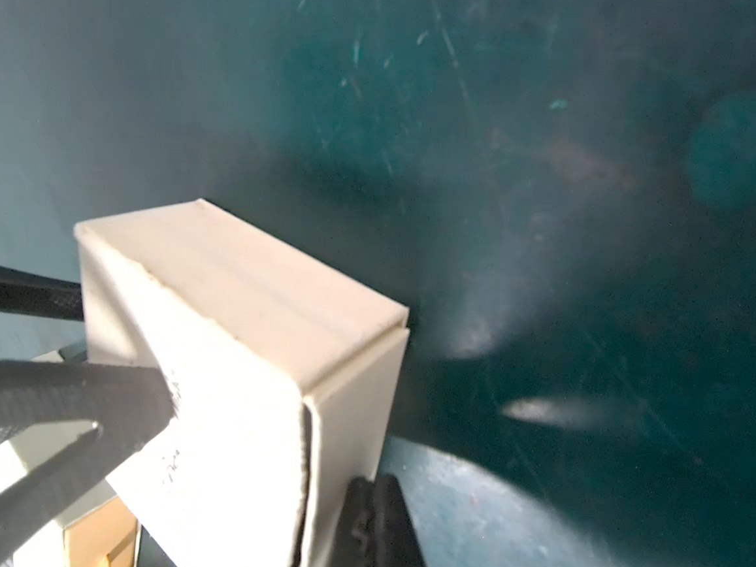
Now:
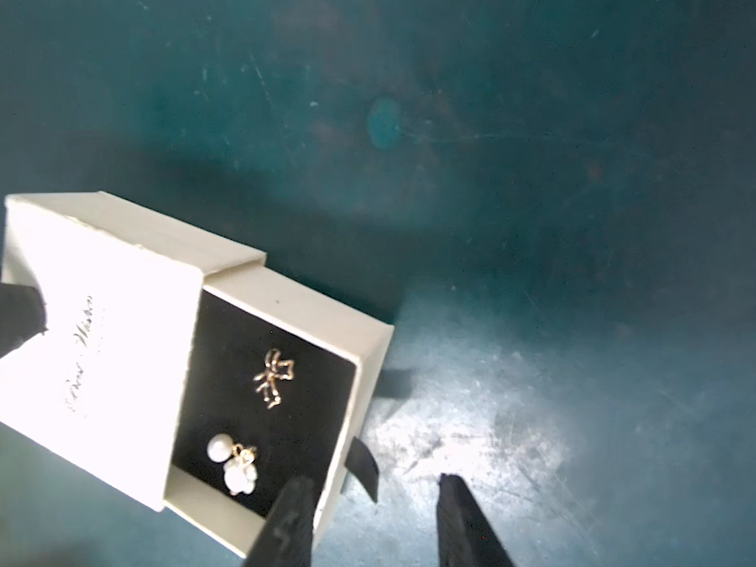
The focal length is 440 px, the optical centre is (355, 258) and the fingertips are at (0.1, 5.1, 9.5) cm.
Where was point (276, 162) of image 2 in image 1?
[472, 209]
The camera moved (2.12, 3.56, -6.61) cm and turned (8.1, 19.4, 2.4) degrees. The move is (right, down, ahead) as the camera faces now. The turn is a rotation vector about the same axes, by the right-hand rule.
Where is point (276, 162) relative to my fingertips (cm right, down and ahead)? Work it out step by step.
In image 1: (472, 209)
Lens distortion: small
With the camera's turn undone = (472, 209) rotated by (-8.1, -19.4, -2.4) degrees = (319, 271)
Parallax in y = 271 − 162 = 109 px
Pixels from centre = 271 − 258 = 13 px
Depth = (focal length × move down − pixels from centre × move ahead) ÷ parallax = (440 × 3.56 − 13 × (-6.61)) ÷ 109 = (1566.4 − (-85.93)) ÷ 109 = 1652.33 ÷ 109 = 15.2 cm
Right of the camera ≈ -2.7 cm
Down from the camera ≈ -3.1 cm
Offset = (right, down, depth) − fingertips = (-2.7, -3.1, 15.2) − (0.1, 5.1, 9.5) = (-2.8, -8.2, 5.7) cm
Would the fingertips close on that exact spot? no
